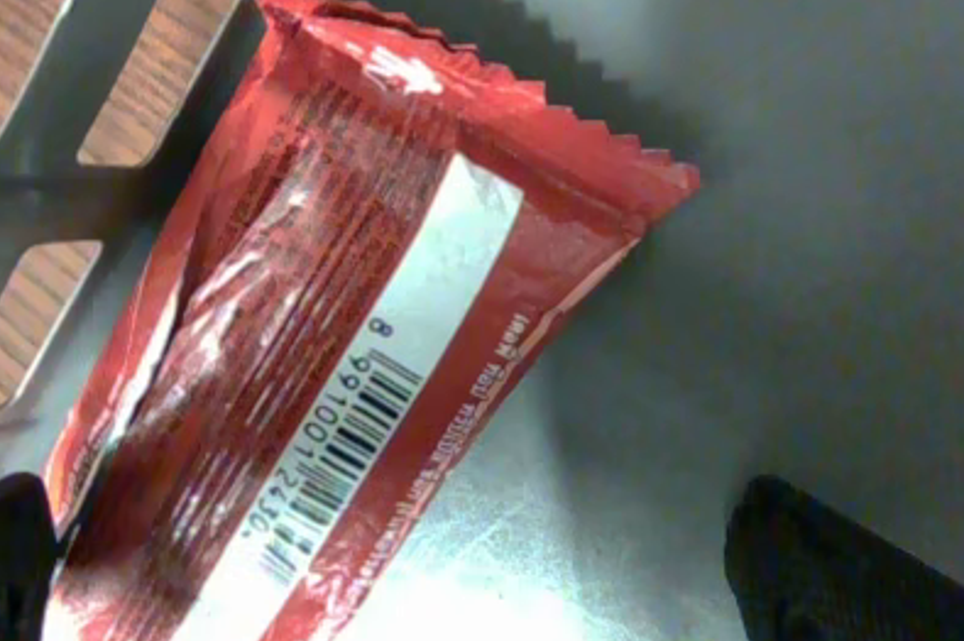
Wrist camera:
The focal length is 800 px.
Input: gripper axis vs the red wrapper: inside 2.2 centimetres?
[1] Yes [2] No
Output: [2]
